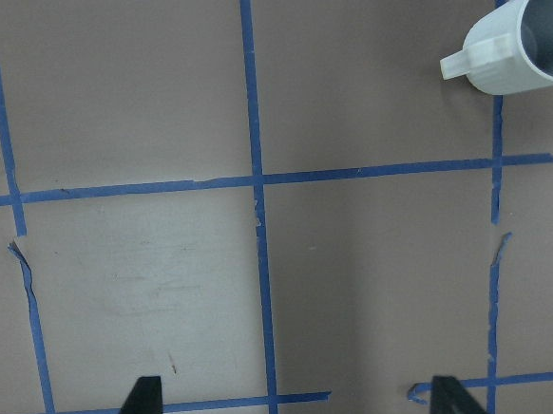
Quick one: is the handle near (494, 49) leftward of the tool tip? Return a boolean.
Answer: false
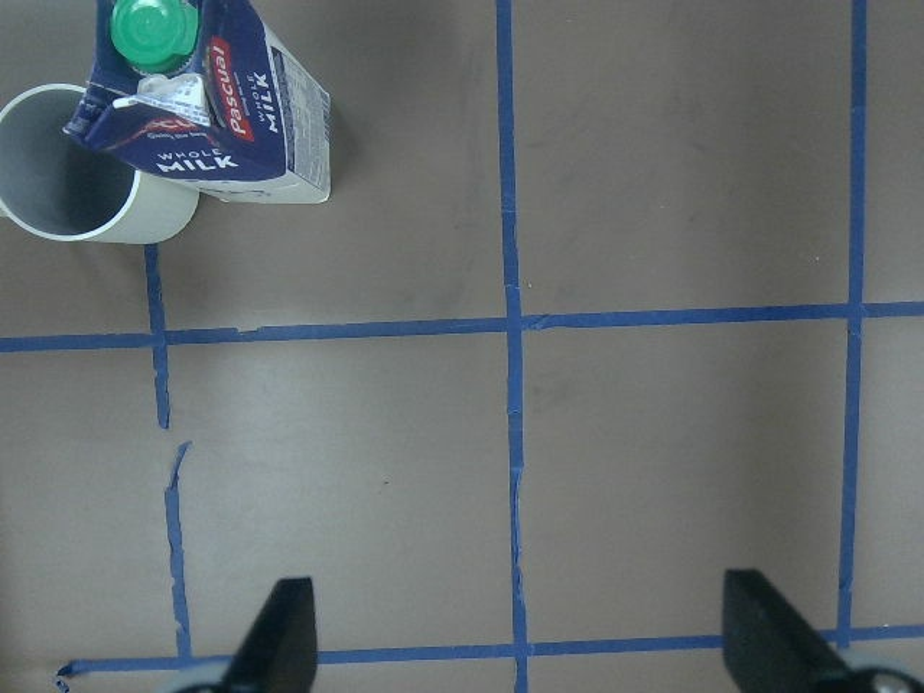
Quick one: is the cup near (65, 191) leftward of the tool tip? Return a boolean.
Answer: true
